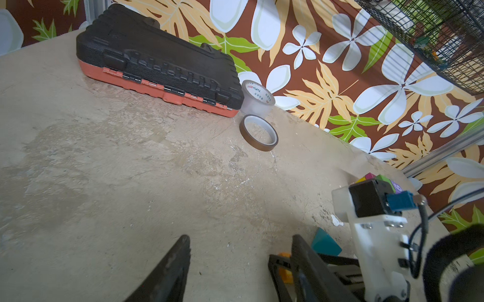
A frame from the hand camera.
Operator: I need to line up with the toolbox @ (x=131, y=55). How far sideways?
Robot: 16.1 centimetres to the left
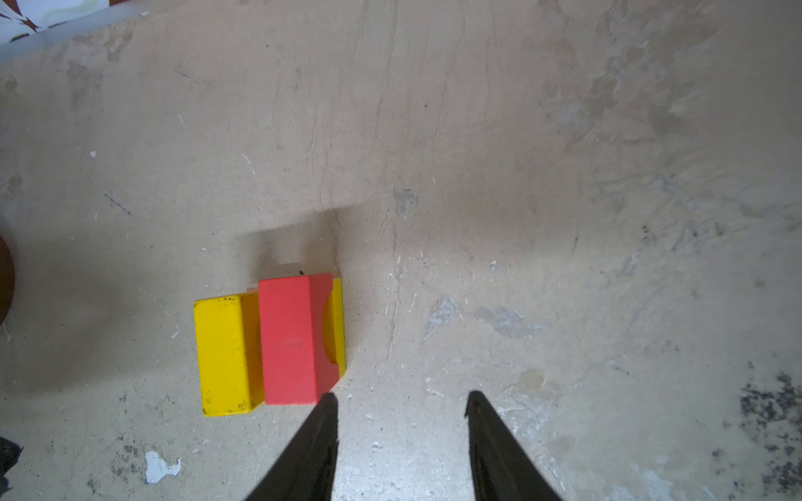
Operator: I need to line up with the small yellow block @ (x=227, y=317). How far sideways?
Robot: 9.0 centimetres to the left
